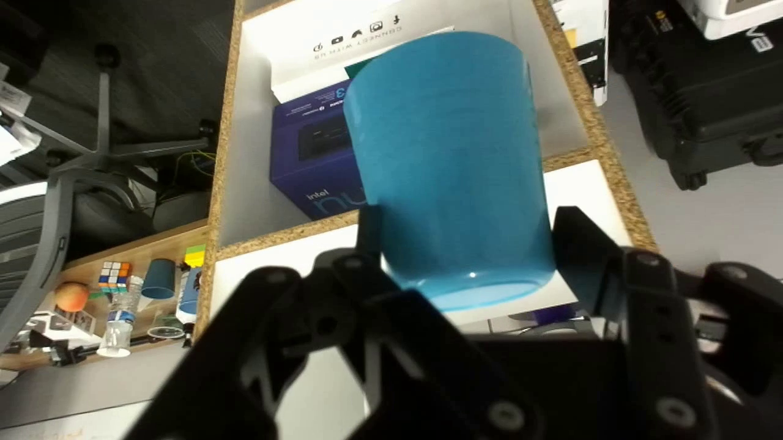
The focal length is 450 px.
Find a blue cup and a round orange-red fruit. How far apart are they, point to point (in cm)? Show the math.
Blue cup: pixel (449, 141), depth ≈ 14.9 cm
Round orange-red fruit: pixel (72, 296), depth ≈ 108.7 cm
Difference across the image ≈ 81.6 cm
Depth difference = 108.7 - 14.9 = 93.8 cm
Distance = sqrt(difference across the image^2 + depth difference^2) = sqrt(81.6^2 + 93.8^2) = 124.3 cm
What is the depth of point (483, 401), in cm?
7.0
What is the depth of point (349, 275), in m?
0.114
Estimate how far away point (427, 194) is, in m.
0.147
